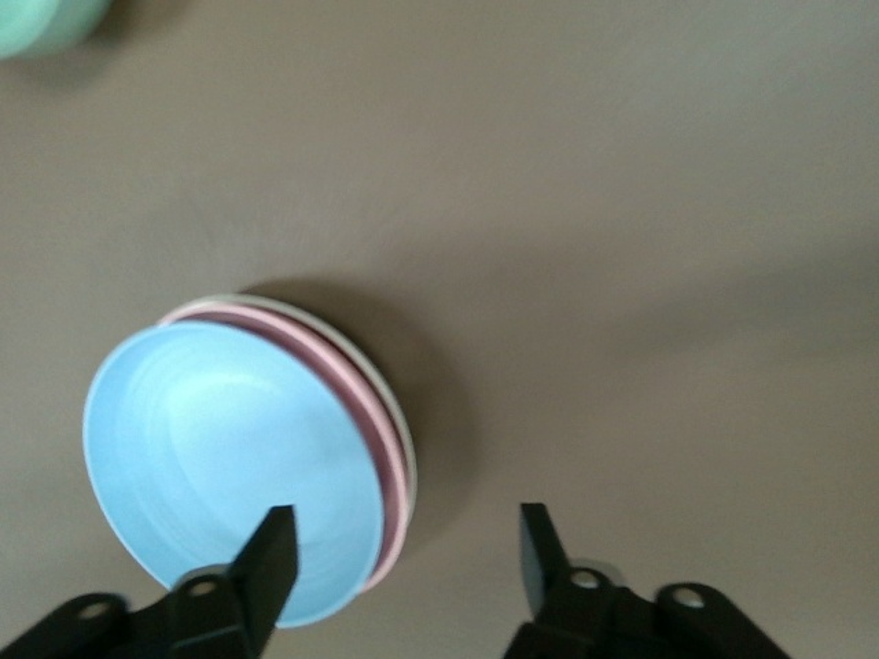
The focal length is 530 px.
Give the pixel coordinates of a blue plate.
(227, 468)

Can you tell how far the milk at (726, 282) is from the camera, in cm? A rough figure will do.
Not in frame

At which pixel can you see the beige plate, and how far away, in cm?
(387, 390), 30 centimeters

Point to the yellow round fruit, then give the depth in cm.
Yellow round fruit not found

Where in the image do you see a pink plate, and how far from the camera (in cm)?
(371, 419), 28 centimeters

